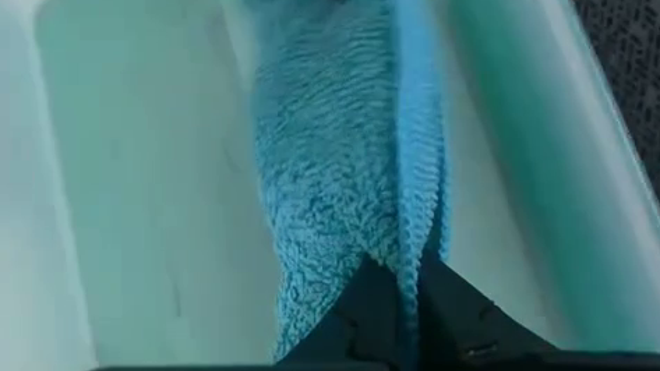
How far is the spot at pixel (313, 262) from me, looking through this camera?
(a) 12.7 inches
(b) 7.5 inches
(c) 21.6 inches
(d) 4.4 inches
d
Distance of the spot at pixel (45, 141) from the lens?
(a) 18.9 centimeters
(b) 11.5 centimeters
a
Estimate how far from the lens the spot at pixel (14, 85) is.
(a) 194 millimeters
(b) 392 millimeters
a
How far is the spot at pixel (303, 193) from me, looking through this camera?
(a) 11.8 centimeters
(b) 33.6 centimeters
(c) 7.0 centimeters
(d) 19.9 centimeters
a
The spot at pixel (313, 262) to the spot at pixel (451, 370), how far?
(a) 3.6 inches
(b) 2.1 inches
b
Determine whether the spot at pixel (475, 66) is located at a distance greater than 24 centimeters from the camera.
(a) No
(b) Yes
a
